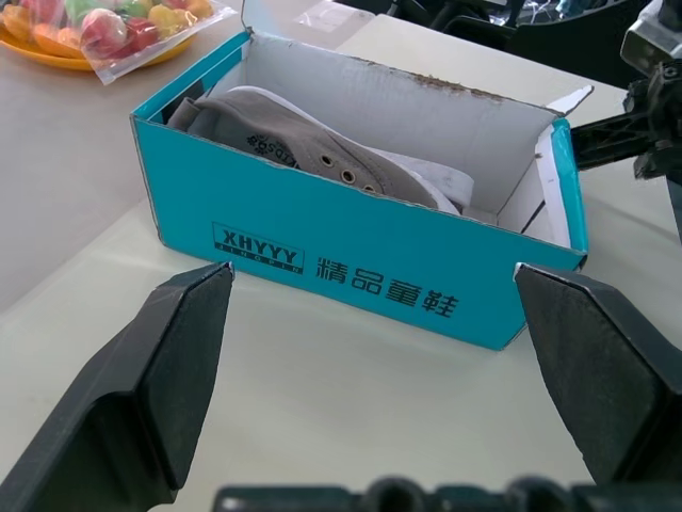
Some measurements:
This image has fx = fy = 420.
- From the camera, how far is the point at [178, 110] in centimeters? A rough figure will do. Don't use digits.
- Twenty-three centimetres.
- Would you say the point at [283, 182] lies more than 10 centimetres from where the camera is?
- Yep.
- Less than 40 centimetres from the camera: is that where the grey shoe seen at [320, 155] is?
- Yep.
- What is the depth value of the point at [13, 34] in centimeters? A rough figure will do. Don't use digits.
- Forty centimetres.
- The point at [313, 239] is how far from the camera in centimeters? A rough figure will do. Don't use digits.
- Twenty-three centimetres.
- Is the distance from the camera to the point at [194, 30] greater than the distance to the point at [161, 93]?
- Yep.
